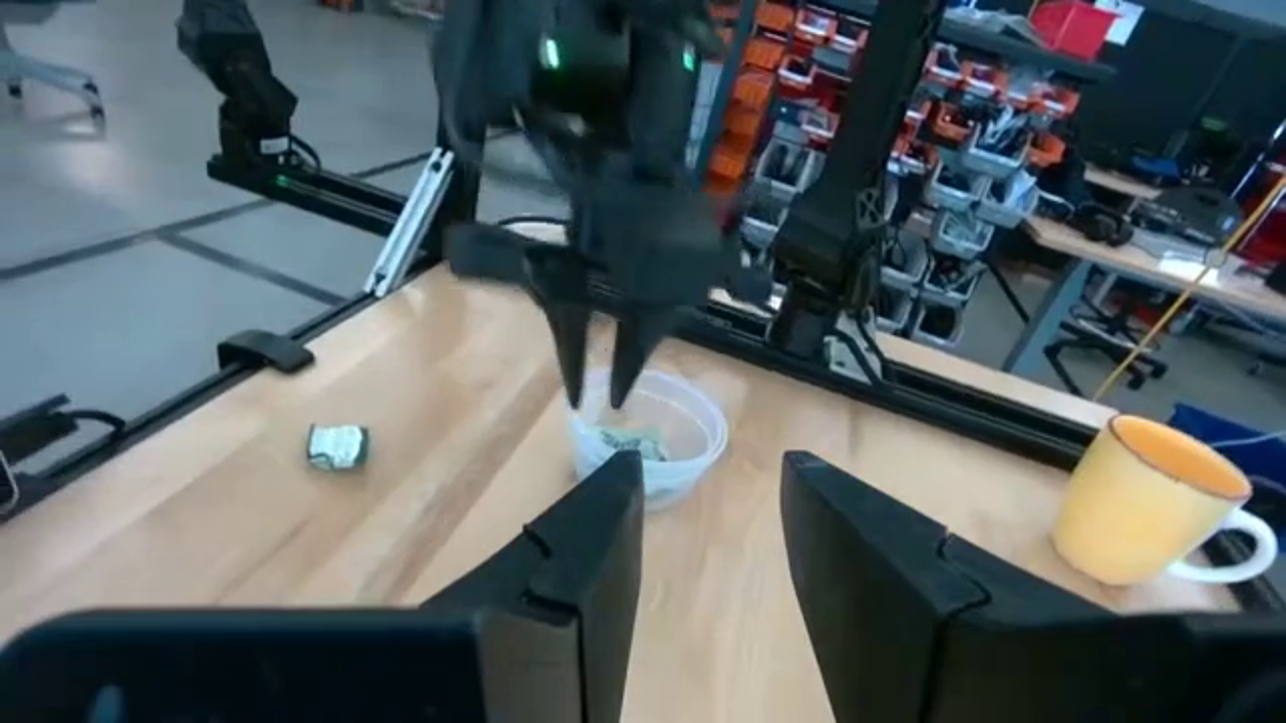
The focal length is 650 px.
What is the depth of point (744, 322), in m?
0.643
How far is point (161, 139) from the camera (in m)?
2.969
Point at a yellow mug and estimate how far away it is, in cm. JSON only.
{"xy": [1158, 493], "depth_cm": 41.0}
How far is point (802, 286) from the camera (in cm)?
58.4
